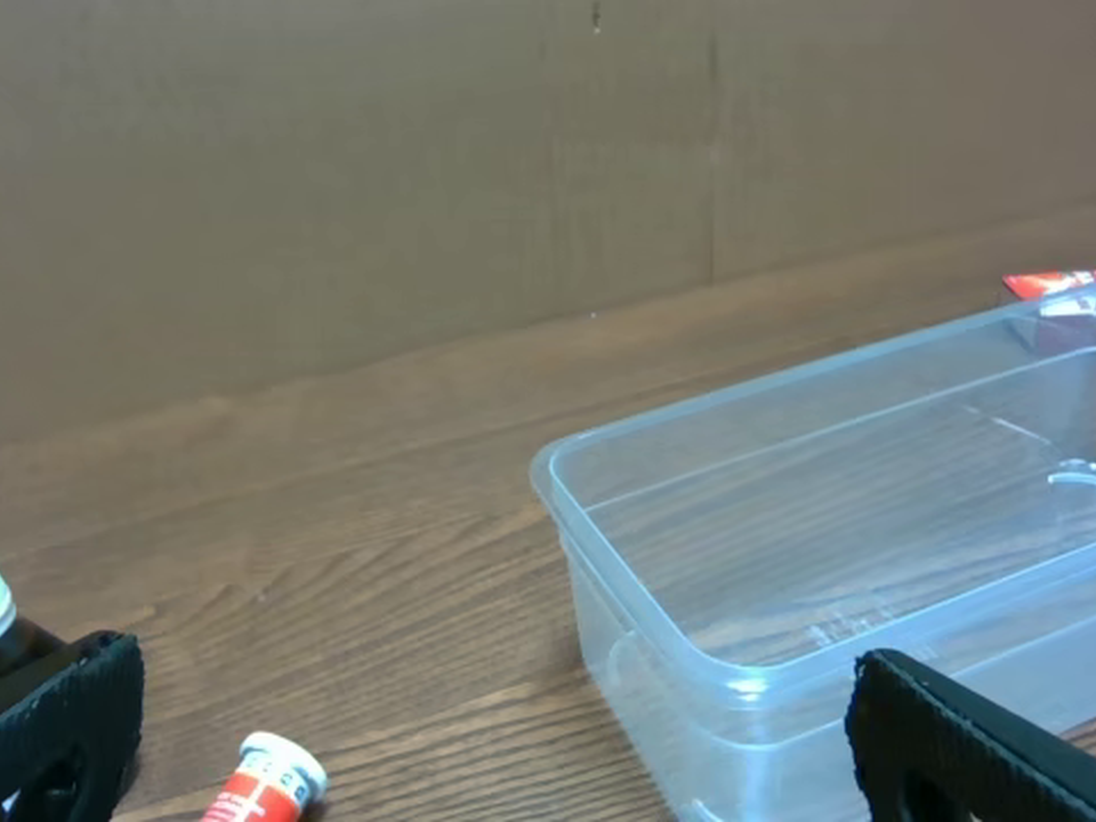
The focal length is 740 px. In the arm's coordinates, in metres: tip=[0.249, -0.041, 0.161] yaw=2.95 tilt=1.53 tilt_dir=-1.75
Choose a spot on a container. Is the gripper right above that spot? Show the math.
Container: at (884, 501)
Going straight down, the gripper lands: below the image
Gap right in the image ≈ 0.171 m
Gap up in the image ≈ 0.227 m
Image right, in the arm's axes = (cos(yaw), sin(yaw)) = (cos(2.95), sin(2.95)) = (-0.982, 0.190)
Image up, in the arm's axes = (-sin(yaw), cos(yaw)) = (-0.190, -0.982)
Move = gap right · image right + gap up · image up = 0.171 · (-0.982, 0.190) + 0.227 · (-0.190, -0.982) = (-0.211, -0.190) m
New position = tip + move = (0.249, -0.041) + (-0.211, -0.190) = (0.038, -0.231) m
Length of the move = √((-0.211)² + (-0.190)²) = 0.284 m
Lined up (within 0.02 m)? 0.284 ≥ 0.02, so no
